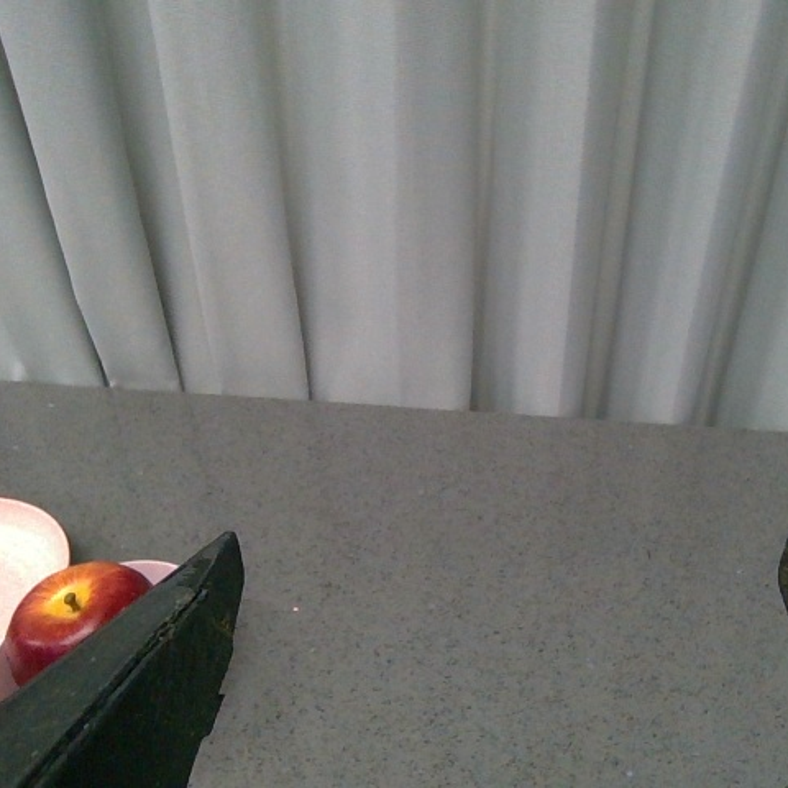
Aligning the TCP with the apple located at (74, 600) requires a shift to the left.
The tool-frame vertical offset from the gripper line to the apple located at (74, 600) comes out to 20 cm down.
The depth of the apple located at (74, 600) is 35 cm.
